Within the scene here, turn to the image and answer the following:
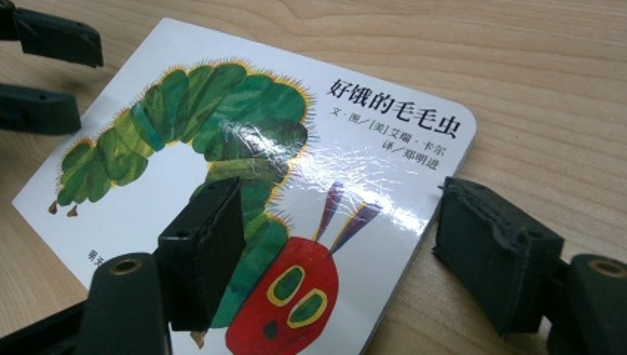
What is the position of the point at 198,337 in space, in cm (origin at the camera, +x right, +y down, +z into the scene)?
(-3.5, 4.9, 9.8)

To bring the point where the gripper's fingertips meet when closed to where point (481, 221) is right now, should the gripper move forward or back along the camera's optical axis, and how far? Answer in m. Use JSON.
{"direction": "back", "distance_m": 0.042}

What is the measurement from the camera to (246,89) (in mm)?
148

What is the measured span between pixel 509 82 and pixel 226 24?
6.20 inches

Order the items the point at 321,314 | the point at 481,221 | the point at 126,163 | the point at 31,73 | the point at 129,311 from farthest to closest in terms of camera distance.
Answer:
the point at 31,73, the point at 126,163, the point at 321,314, the point at 481,221, the point at 129,311

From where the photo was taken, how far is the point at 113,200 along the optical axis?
0.148 m

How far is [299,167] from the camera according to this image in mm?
124

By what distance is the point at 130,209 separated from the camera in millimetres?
142

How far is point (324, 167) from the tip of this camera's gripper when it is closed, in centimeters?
1.5

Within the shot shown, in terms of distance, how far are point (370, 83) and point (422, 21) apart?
4.8 centimetres

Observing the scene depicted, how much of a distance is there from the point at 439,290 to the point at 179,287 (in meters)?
0.080

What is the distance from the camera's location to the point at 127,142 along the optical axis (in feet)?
0.524

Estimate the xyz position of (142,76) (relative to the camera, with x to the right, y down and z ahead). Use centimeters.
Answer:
(-9.4, -5.7, 17.7)

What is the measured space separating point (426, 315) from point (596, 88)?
0.099 meters

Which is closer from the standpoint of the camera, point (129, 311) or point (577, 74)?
point (129, 311)

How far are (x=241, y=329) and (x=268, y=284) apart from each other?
17 millimetres

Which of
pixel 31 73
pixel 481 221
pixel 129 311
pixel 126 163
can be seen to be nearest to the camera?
pixel 129 311

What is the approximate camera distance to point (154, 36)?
0.619ft

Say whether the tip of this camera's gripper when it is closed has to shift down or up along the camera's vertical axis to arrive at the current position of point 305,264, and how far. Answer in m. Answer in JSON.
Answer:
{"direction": "down", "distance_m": 0.021}

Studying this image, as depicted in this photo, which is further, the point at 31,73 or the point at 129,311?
the point at 31,73

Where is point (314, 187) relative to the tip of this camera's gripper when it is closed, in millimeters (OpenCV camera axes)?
(-8, -5, 7)

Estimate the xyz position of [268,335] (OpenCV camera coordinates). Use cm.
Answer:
(-1.4, 5.1, 10.4)

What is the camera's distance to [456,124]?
11.2 centimetres

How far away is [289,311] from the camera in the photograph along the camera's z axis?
105mm

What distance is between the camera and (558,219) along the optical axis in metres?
0.101

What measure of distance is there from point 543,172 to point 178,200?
136 millimetres
